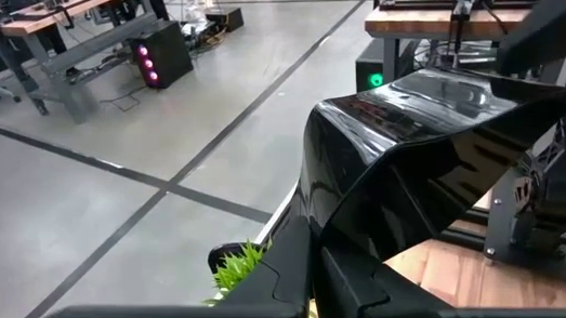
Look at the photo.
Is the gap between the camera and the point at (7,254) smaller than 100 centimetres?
No.
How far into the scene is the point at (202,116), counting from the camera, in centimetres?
That's 306.9 centimetres.
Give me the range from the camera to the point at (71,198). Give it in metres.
2.414 metres.
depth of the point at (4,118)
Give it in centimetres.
About 374.0 centimetres from the camera.
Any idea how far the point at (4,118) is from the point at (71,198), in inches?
The distance is about 84.0 inches.
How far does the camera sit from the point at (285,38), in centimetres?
It's about 426.0 centimetres away.
